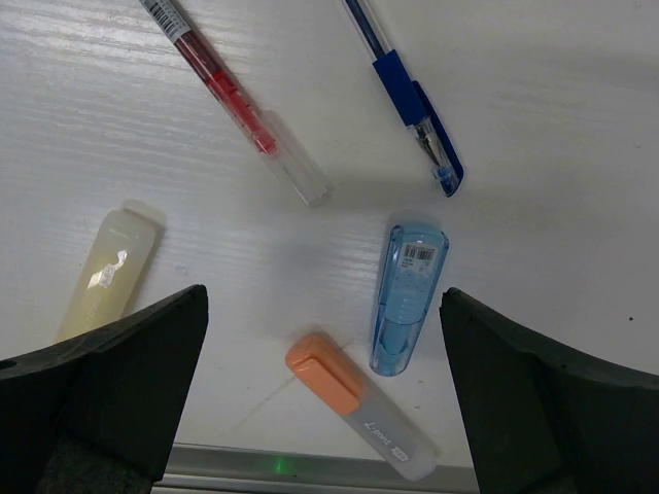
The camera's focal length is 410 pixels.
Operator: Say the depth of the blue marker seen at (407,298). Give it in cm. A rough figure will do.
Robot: 19 cm
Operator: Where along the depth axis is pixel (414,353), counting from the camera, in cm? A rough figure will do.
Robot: 22 cm
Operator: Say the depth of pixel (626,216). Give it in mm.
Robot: 192 mm
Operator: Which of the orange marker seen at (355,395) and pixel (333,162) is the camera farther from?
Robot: the orange marker seen at (355,395)
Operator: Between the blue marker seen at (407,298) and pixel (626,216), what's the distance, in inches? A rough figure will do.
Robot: 4 in
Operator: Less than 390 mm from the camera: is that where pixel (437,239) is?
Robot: yes
